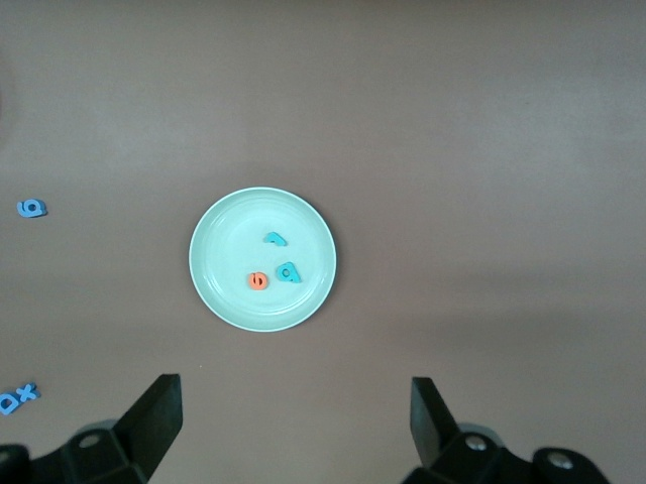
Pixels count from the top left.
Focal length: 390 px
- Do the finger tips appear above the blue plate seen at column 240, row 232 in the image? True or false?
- False.
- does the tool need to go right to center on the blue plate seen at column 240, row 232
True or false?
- False
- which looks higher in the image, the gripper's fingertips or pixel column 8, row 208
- In the image, pixel column 8, row 208 appears higher than the gripper's fingertips.
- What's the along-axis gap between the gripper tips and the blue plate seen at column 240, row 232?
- Roughly 38.7 cm ahead of the tips.
